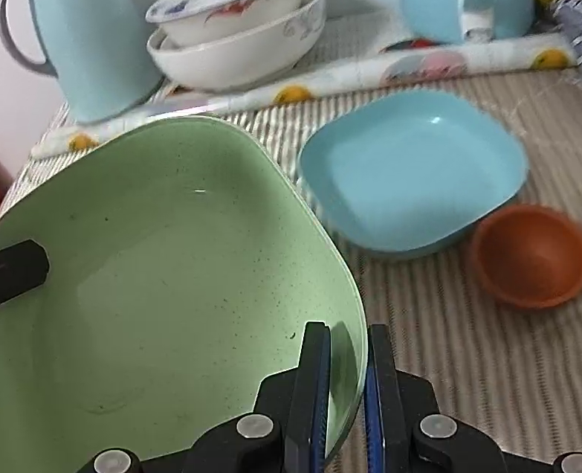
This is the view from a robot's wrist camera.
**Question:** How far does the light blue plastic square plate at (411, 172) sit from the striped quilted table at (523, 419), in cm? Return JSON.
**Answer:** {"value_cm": 19.0}

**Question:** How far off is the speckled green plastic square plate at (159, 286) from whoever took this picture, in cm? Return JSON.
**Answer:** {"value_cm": 17.0}

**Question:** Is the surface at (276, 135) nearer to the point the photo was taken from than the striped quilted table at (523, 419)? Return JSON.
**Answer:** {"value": false}

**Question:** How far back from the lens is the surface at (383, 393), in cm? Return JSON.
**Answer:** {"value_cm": 8.5}

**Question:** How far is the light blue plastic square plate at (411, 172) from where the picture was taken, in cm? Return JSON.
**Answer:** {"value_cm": 32.2}

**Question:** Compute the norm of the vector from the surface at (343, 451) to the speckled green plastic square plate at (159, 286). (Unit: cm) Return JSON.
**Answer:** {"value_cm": 13.0}

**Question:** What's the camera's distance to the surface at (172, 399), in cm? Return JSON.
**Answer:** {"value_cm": 15.4}

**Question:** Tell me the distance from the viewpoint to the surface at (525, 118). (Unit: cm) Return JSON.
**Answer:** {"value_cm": 33.5}

